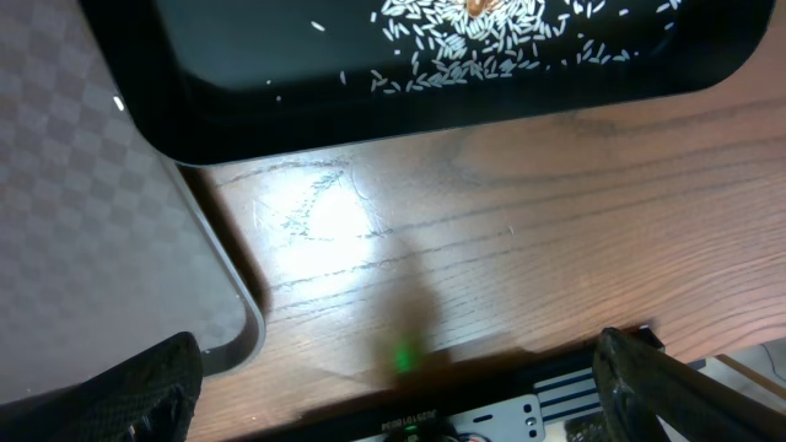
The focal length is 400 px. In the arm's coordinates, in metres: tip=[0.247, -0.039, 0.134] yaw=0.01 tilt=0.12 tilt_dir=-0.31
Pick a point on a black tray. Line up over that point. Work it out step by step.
Black tray: pixel (194, 50)
Going straight down, the gripper lands at: (362, 163)
Error right in the image ≈ -0.078 m
Error up in the image ≈ 0.061 m
Image right, in the arm's axes = (cos(yaw), sin(yaw)) = (cos(0.01), sin(0.01)) = (1.000, 0.010)
Image up, in the arm's axes = (-sin(yaw), cos(yaw)) = (-0.010, 1.000)
Move = error right × image right + error up × image up = -0.078 × (1.000, 0.010) + 0.061 × (-0.010, 1.000) = (-0.079, 0.060) m
Target = tip + move = (0.247, -0.039) + (-0.079, 0.060) = (0.168, 0.021) m
Distance to move = √((-0.079)² + 0.060²) = 0.099 m
Lined up to begin with (within 0.02 m)? 0.099 ≥ 0.02, so no
